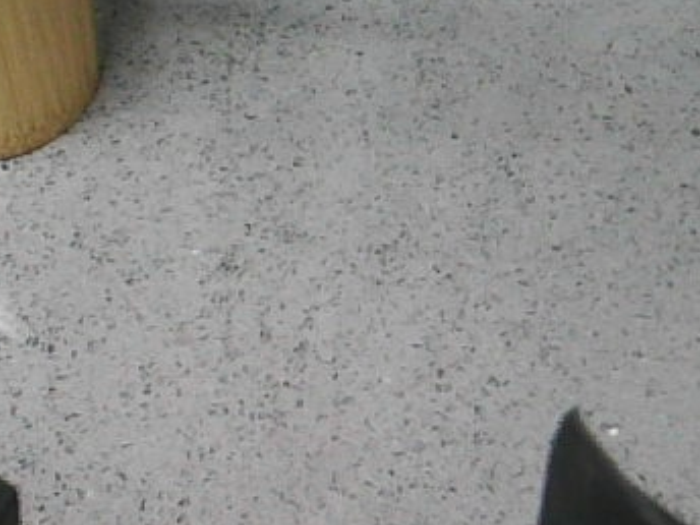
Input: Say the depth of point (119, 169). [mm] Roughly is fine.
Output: Around 327 mm
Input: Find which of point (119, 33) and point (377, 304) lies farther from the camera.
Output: Point (119, 33)
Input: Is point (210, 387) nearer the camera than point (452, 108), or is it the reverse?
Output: Point (210, 387)
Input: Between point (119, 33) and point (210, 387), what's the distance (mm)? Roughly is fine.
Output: Around 145 mm
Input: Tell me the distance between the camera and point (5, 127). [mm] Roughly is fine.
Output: Around 311 mm
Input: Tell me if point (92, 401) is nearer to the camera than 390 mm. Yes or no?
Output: Yes
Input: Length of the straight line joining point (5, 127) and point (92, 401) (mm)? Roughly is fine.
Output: Around 95 mm
